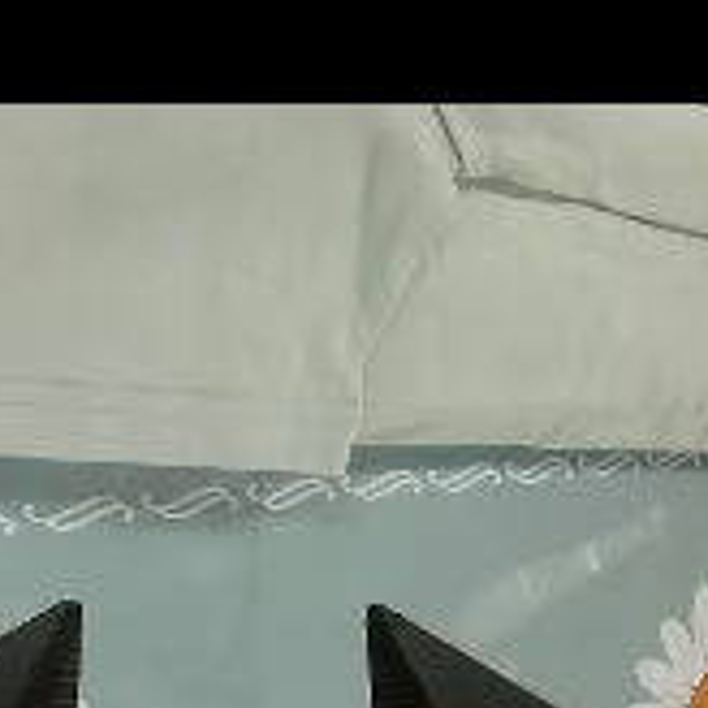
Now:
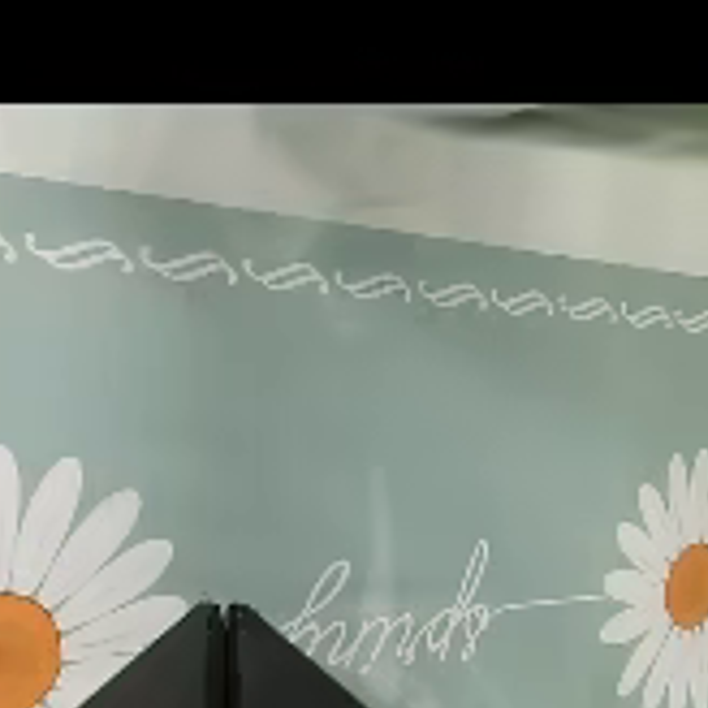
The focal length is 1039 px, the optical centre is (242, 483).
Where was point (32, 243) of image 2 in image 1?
[33, 516]
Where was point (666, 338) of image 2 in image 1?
[695, 476]
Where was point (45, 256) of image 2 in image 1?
[46, 526]
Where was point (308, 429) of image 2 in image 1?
[316, 633]
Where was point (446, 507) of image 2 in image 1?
hidden
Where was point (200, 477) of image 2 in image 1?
[208, 696]
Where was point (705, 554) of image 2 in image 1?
out of view
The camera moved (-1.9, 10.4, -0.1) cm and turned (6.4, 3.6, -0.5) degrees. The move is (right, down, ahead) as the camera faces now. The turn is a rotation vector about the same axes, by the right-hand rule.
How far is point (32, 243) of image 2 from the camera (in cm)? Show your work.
In image 1: (33, 516)
Lens distortion: small
With the camera's turn undone = (33, 516) rotated by (-6.4, -3.6, 0.5) degrees = (-39, 632)
Disparity in y = 632 - 243 = 389 px
Pixels from centre = 632 - 483 = 149 px
Depth = (focal length × move down - pixels from centre × move ahead) / disparity = (1039 × 10.4 - 149 × (-0.1)) / 389 = (10805.6 - (-14.9)) / 389 = 10820.5 / 389 = 27.8 cm
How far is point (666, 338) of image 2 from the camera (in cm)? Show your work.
In image 1: (695, 476)
Lens distortion: small
With the camera's turn undone = (695, 476) rotated by (-6.4, -3.6, 0.5) degrees = (621, 595)
Disparity in y = 595 - 338 = 257 px
Pixels from centre = 595 - 483 = 112 px
Depth = (focal length × move down - pixels from centre × move ahead) / disparity = (1039 × 10.4 - 112 × (-0.1)) / 257 = (10805.6 - (-11.2)) / 257 = 10816.8 / 257 = 42.1 cm
